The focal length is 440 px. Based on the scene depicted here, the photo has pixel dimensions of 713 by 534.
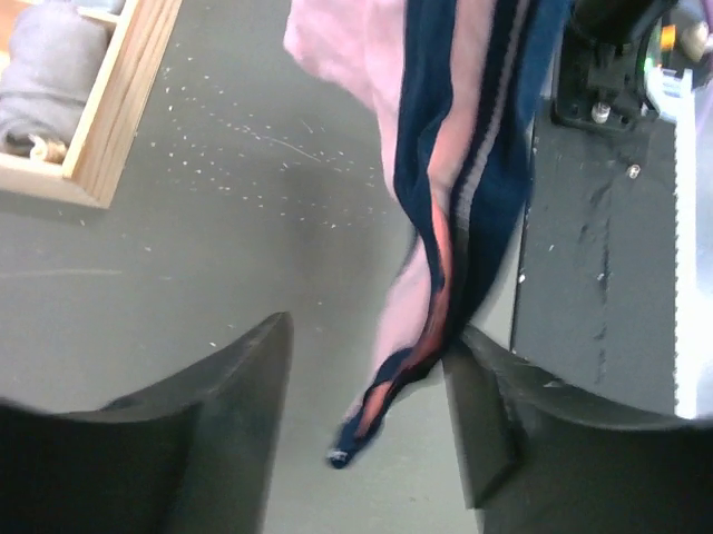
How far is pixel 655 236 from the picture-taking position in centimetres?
31.7

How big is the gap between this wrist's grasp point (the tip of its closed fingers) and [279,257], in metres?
0.158

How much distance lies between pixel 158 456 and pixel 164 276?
250 mm

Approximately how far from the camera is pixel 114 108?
27.6 centimetres

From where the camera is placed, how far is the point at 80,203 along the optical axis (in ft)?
0.941

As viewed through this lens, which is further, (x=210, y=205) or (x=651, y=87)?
(x=651, y=87)

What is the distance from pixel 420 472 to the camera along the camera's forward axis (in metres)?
0.269

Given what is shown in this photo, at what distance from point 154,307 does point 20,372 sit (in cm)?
8.5

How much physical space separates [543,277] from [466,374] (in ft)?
0.718

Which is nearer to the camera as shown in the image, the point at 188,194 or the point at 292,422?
the point at 292,422

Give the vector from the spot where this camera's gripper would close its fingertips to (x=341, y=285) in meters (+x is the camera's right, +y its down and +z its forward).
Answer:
(-0.015, -0.007, 0.145)

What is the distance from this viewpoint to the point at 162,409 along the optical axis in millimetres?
69

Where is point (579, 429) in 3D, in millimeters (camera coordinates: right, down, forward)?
(26, 20, 52)

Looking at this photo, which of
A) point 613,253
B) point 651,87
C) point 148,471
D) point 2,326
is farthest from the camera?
point 651,87

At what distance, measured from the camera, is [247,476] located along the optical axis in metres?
0.097

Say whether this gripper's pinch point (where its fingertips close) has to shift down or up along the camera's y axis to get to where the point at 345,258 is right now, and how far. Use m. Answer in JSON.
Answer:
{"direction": "up", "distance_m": 0.025}

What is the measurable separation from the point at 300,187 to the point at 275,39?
0.416 feet

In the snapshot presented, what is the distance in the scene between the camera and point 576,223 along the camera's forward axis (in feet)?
1.044

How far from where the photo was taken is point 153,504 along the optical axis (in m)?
0.061

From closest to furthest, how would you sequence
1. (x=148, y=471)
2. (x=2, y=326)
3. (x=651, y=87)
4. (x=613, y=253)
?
(x=148, y=471) → (x=2, y=326) → (x=613, y=253) → (x=651, y=87)

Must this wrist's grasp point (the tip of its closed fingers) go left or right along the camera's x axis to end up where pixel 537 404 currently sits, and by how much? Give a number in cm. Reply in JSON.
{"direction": "right", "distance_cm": 2.8}

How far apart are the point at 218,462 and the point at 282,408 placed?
200 mm

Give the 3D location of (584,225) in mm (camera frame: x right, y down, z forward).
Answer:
(163, -31, 318)

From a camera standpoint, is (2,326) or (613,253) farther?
(613,253)

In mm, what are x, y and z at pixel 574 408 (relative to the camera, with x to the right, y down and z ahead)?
(34, 23, 70)

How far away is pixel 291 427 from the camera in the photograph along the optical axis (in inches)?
10.59
